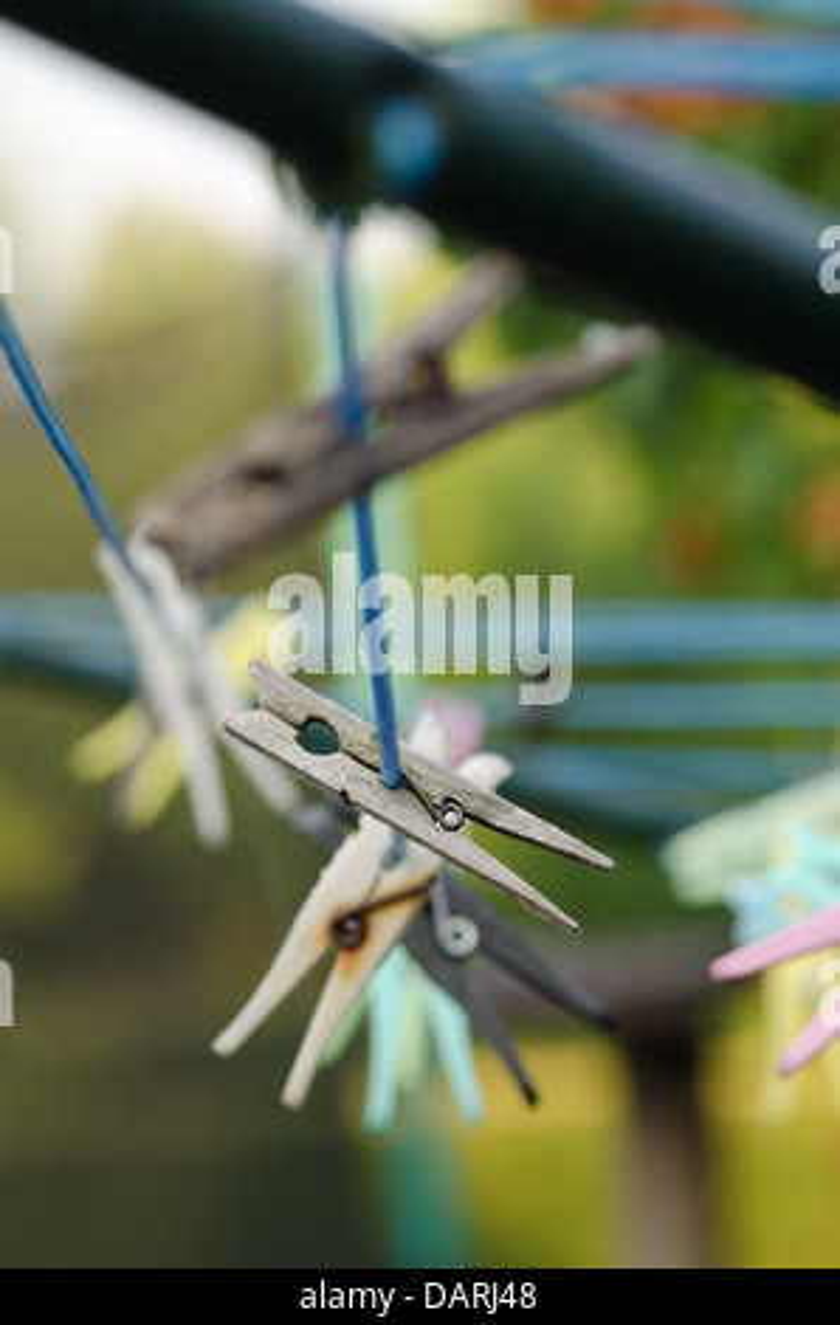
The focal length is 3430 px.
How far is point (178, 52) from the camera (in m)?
0.526
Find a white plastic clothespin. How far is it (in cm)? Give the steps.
Pixel: (353, 920)
Opposite edges: (283, 1100), (480, 754)
Apparent size = sqrt((480 - 283)**2 + (1100 - 754)**2) = 398 px
Actual size ~ 7.0 cm
Depth = focal length * actual size / apparent size = 3430 * 7.0 / 398 = 60.3 cm
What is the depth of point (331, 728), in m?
0.560
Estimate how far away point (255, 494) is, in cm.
82.5
